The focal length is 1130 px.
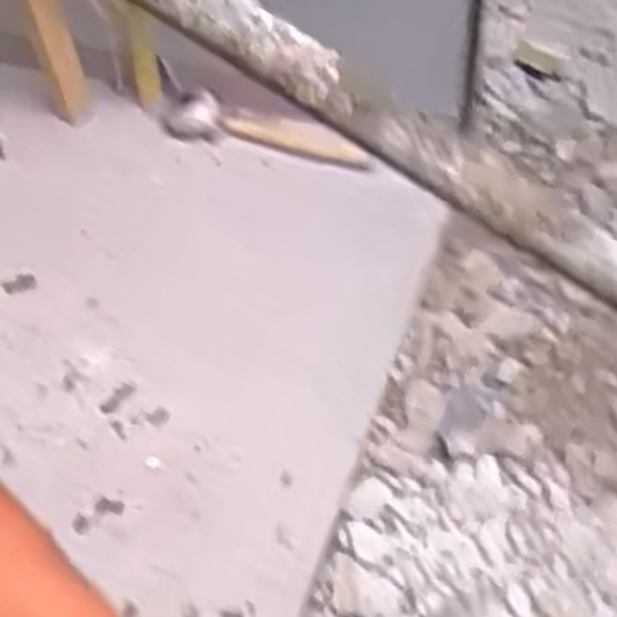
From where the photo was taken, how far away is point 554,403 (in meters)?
1.625

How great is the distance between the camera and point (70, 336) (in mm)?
1687

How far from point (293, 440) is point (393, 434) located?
138mm

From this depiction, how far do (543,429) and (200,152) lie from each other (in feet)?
2.579

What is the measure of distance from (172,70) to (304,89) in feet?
5.570

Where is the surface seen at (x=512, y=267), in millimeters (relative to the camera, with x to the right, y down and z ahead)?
(313, -64, 1761)

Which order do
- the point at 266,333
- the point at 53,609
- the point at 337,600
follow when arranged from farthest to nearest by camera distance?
the point at 266,333
the point at 337,600
the point at 53,609

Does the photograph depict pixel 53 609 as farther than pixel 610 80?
No

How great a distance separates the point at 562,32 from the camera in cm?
224.2

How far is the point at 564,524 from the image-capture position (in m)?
1.501

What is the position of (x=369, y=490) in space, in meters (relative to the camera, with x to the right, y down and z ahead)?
(0.079, 0.241, 1.512)

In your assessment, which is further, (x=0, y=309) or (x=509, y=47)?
(x=509, y=47)

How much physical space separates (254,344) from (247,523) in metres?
0.299

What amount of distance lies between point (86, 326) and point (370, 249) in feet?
1.542

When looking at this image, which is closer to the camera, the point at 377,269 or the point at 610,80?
the point at 377,269

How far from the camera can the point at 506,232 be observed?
0.392 meters

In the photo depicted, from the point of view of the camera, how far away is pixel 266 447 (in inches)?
60.43

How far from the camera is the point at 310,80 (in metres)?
0.362

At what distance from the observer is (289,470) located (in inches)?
59.31

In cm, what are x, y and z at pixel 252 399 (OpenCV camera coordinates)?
(-8.1, 12.9, 160.7)

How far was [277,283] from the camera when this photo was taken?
5.829 feet

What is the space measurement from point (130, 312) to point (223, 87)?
0.467 m

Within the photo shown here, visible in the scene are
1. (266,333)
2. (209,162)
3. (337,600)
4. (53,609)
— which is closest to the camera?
(53,609)
